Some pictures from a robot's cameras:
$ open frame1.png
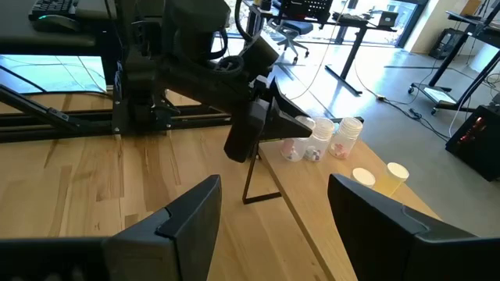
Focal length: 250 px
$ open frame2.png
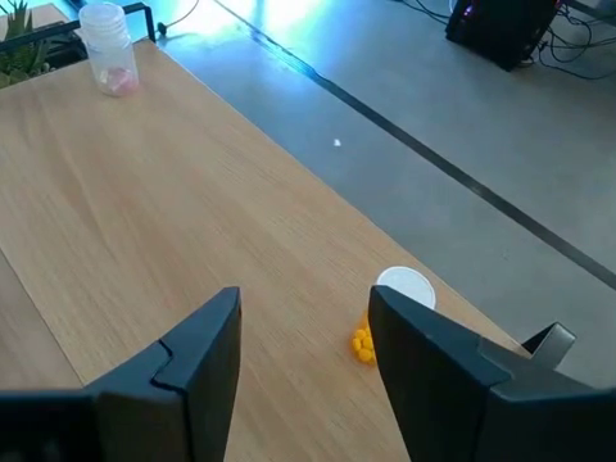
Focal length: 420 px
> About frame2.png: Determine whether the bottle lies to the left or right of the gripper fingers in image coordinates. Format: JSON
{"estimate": "left"}
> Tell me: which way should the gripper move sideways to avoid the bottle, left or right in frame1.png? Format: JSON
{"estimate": "left"}
